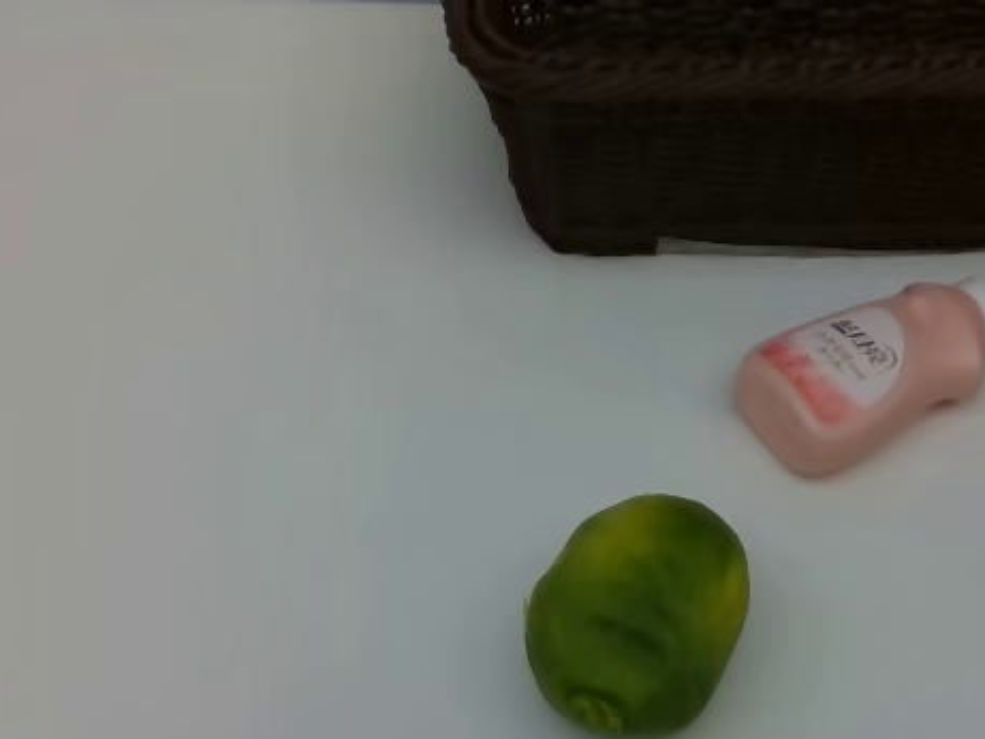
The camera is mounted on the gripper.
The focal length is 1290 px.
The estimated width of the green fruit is 5.8 centimeters.
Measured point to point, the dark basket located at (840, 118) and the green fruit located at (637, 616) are 19.9 centimeters apart.
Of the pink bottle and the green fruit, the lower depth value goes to the green fruit.
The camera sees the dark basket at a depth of 44.5 centimeters.
